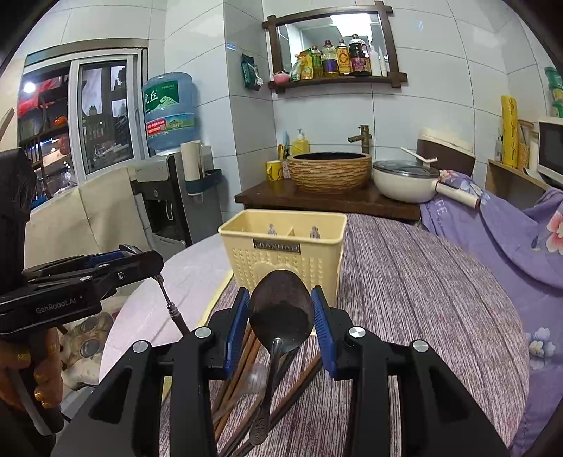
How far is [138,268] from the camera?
123 millimetres

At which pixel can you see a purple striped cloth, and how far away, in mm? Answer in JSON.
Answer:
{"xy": [405, 299], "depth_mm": 306}

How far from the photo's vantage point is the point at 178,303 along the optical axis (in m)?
0.352

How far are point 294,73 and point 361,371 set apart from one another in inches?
49.23

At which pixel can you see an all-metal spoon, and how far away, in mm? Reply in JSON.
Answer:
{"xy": [282, 313], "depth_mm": 103}

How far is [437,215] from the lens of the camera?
608 millimetres

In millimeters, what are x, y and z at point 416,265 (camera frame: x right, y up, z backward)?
(277, -58, -379)

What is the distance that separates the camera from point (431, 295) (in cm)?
29.8

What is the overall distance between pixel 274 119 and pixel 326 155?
0.420 m

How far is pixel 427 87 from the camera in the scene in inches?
28.01

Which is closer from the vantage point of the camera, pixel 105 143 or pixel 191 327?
pixel 191 327

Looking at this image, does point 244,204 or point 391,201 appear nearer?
point 391,201

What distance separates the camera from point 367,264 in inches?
16.10

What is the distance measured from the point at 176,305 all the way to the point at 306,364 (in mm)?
252

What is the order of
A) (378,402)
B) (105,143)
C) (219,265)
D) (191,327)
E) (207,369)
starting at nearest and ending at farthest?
1. (378,402)
2. (207,369)
3. (191,327)
4. (219,265)
5. (105,143)

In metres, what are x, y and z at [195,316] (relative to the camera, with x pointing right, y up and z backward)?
(-0.142, -0.132, -0.322)

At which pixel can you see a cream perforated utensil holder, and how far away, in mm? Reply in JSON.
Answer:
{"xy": [285, 253], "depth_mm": 225}

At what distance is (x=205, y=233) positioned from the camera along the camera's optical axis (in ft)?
3.497

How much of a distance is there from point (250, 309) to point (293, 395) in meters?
0.167

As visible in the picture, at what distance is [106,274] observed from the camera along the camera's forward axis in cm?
9.7
